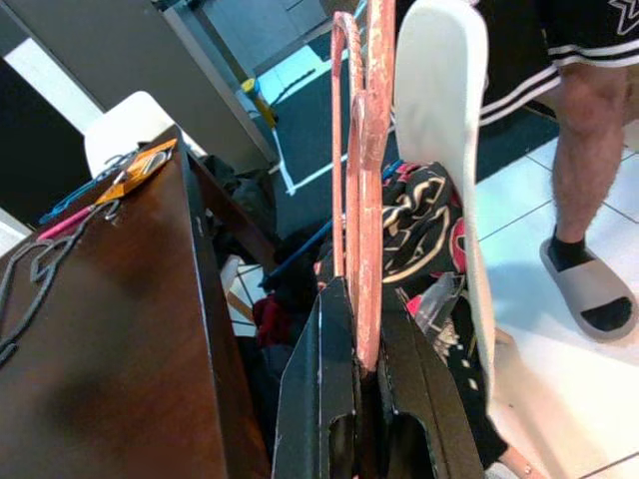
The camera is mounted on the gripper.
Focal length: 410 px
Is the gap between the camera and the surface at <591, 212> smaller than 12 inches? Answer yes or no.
No.
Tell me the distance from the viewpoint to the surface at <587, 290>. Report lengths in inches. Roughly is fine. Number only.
32
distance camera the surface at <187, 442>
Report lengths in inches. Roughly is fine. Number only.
9
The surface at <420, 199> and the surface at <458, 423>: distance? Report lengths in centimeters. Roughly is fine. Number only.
32
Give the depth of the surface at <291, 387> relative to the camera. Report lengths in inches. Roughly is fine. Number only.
3
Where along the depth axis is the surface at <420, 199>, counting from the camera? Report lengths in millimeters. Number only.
375
